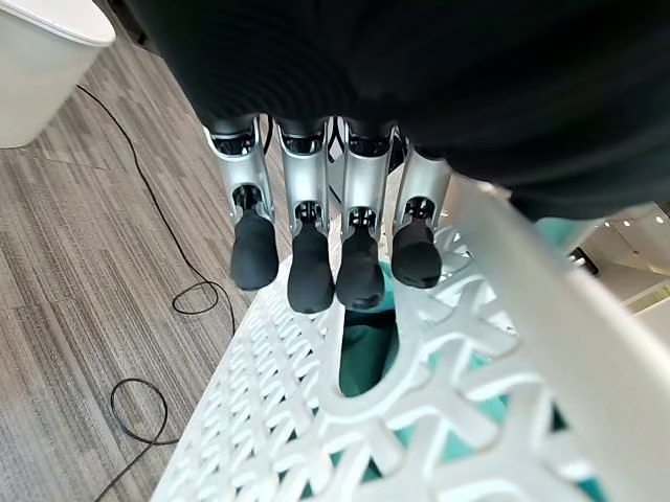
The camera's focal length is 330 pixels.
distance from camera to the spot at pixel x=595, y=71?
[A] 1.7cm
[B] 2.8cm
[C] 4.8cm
C
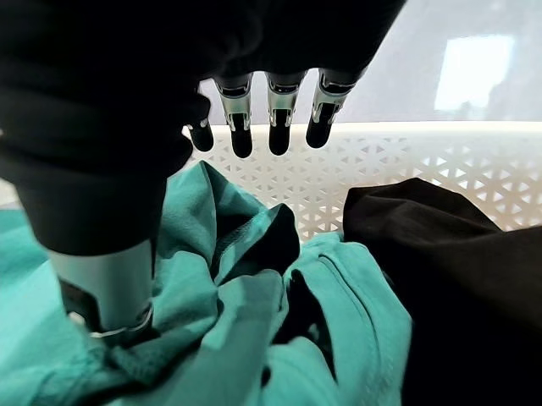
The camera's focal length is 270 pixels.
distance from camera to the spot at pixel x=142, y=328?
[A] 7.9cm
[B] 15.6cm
A
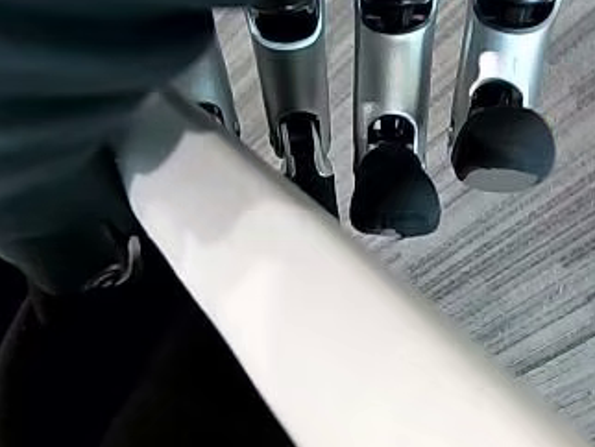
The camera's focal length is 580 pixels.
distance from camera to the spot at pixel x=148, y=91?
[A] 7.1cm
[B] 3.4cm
A
